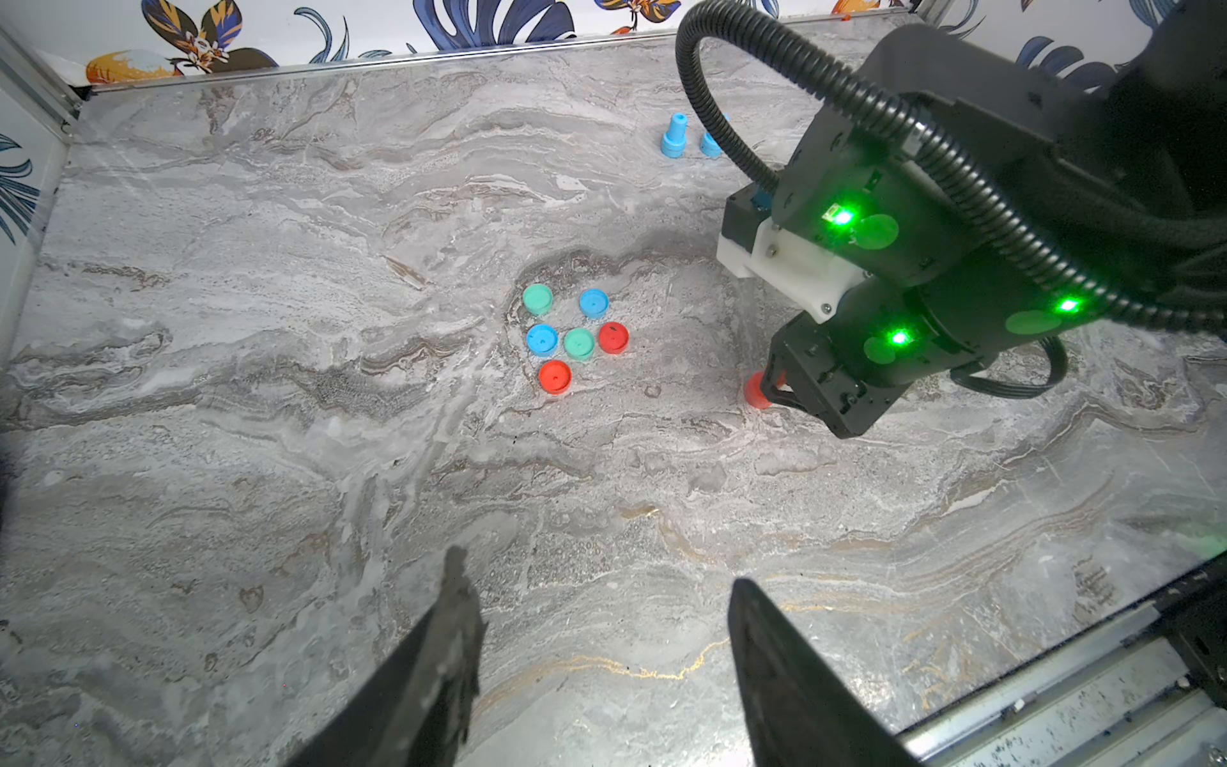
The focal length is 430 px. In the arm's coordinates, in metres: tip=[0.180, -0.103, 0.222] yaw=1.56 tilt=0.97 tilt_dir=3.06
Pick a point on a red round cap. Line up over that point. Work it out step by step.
Red round cap: at (615, 337)
Spot straight below the gripper: (570, 610)
Error right in the image: about 0.032 m
Error up in the image: about 0.196 m
Image right, in the arm's axes = (cos(yaw), sin(yaw)) = (cos(1.56), sin(1.56)) = (0.011, 1.000)
Image up, in the arm's axes = (-sin(yaw), cos(yaw)) = (-1.000, 0.011)
Move = error right * image right + error up * image up = 0.032 * (0.011, 1.000) + 0.196 * (-1.000, 0.011) = (-0.196, 0.034) m
Goal = tip + move = (0.180, -0.103) + (-0.196, 0.034) = (-0.016, -0.069) m
Distance to move = sqrt((-0.196)^2 + 0.034^2) = 0.199 m
Lined up already (within 0.02 m)? 0.199 >= 0.02, so no
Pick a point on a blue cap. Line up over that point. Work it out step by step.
Blue cap: at (594, 302)
Spot straight below the gripper: (570, 610)
Error right in the image: about 0.013 m
Error up in the image: about 0.228 m
Image right, in the arm's axes = (cos(yaw), sin(yaw)) = (cos(1.56), sin(1.56)) = (0.011, 1.000)
Image up, in the arm's axes = (-sin(yaw), cos(yaw)) = (-1.000, 0.011)
Move = error right * image right + error up * image up = 0.013 * (0.011, 1.000) + 0.228 * (-1.000, 0.011) = (-0.228, 0.016) m
Goal = tip + move = (0.180, -0.103) + (-0.228, 0.016) = (-0.048, -0.087) m
Distance to move = sqrt((-0.228)^2 + 0.016^2) = 0.229 m
Lined up already (within 0.02 m)? 0.229 >= 0.02, so no
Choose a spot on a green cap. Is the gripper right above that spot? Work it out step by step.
Green cap: at (539, 296)
Spot straight below the gripper: (570, 610)
Error right in the image: about -0.038 m
Error up in the image: about 0.232 m
Image right, in the arm's axes = (cos(yaw), sin(yaw)) = (cos(1.56), sin(1.56)) = (0.011, 1.000)
Image up, in the arm's axes = (-sin(yaw), cos(yaw)) = (-1.000, 0.011)
Move = error right * image right + error up * image up = -0.038 * (0.011, 1.000) + 0.232 * (-1.000, 0.011) = (-0.232, -0.035) m
Goal = tip + move = (0.180, -0.103) + (-0.232, -0.035) = (-0.052, -0.138) m
Distance to move = sqrt((-0.232)^2 + (-0.035)^2) = 0.235 m
Lined up (within 0.02 m)? 0.235 >= 0.02, so no
